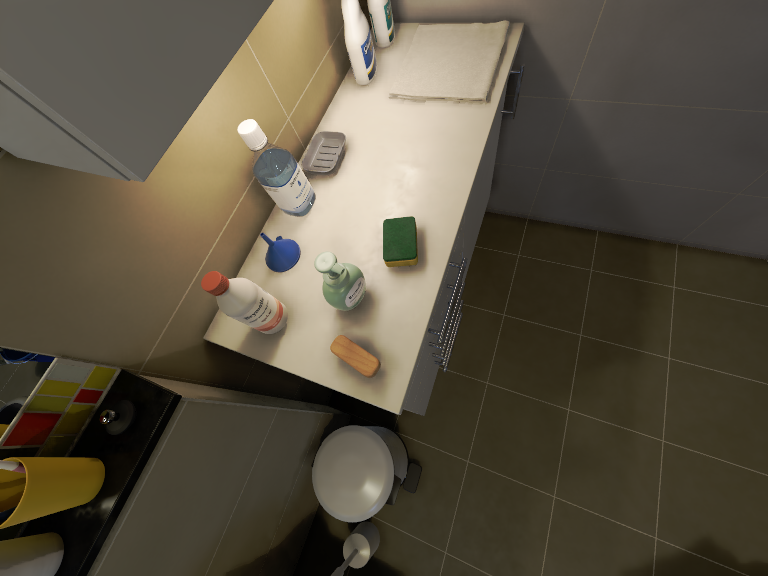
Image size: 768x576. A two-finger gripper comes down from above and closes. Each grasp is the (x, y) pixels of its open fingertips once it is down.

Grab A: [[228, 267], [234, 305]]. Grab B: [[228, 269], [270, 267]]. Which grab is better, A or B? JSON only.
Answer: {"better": "A", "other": "misses"}

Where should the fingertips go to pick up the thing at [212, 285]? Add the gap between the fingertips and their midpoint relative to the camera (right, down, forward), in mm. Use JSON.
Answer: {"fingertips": [[211, 306], [226, 270]], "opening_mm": 63, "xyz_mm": [-262, 0, 514]}

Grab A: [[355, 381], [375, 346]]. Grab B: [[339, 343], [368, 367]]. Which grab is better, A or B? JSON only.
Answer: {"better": "A", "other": "finger_hits_object"}

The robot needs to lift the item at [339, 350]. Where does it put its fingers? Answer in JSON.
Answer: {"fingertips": [[348, 371], [367, 345]]}

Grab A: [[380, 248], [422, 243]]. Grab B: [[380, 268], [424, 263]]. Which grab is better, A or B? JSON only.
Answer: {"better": "A", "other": "off_balance"}

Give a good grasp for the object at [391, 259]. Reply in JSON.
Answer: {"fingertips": [[380, 246], [421, 242]]}

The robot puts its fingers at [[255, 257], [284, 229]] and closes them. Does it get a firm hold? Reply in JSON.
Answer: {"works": true}

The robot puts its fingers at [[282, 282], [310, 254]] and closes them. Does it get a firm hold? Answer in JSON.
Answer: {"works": false, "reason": "misses"}

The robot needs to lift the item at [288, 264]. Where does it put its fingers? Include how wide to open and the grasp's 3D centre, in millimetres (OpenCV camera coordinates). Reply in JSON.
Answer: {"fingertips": [[255, 258], [289, 232]], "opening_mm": 85, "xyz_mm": [-223, -85, 652]}

